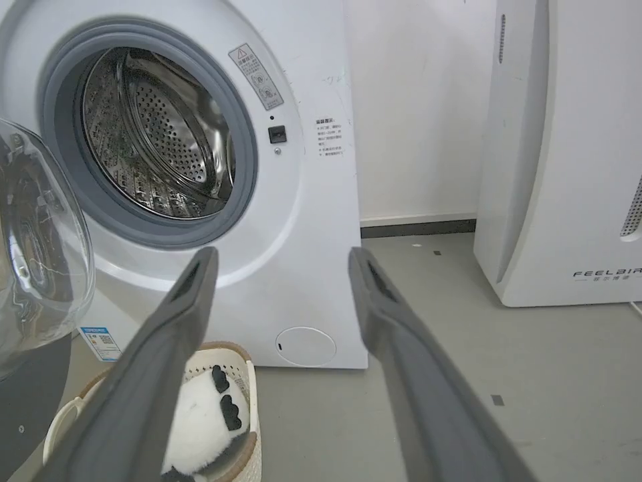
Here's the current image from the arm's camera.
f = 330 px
<question>When you look at this photo, can you tell me which of the two, the white FEELAIR appliance at pixel [592, 153] or the drum at pixel [158, 134], is positioned farther away from the camera that took it?</question>
<answer>the drum</answer>
<question>For pixel [441, 161] and pixel [408, 419], how much farther from the camera is the first?</question>
<answer>about 0.864 m</answer>
<question>Compared with pixel [387, 347], is pixel [589, 420] closer to the camera?</question>
<answer>nope</answer>
<question>So how far away from us is pixel [310, 288] in this picture?</question>
<answer>about 0.540 m</answer>
